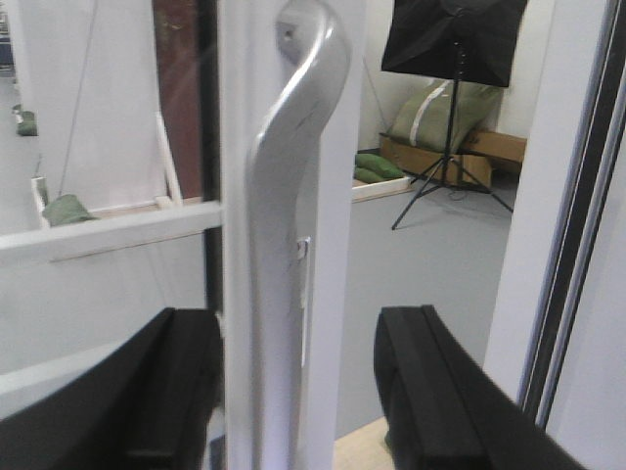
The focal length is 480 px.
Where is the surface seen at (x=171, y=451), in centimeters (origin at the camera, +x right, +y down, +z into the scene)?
(-1.9, 3.5, 7.1)

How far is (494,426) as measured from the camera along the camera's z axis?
0.237 feet

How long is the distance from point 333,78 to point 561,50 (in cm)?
31.2

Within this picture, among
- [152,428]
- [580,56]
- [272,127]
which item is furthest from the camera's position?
[580,56]

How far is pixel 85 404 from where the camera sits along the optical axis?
0.073m

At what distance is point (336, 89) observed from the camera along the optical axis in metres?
0.243

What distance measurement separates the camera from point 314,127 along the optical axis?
24.4 cm

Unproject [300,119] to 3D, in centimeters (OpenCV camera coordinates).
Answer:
(0.0, -4.6, 24.0)

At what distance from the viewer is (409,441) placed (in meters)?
0.077

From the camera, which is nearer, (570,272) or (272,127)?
(272,127)

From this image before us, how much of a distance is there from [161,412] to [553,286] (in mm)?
508

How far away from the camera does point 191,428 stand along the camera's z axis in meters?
0.081

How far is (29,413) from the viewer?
7.3 centimetres

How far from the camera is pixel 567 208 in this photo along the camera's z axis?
0.472 m

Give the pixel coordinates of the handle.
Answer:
(293, 187)

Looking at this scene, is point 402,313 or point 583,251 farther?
point 583,251

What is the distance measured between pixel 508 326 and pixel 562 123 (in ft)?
0.755

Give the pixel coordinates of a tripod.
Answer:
(447, 155)
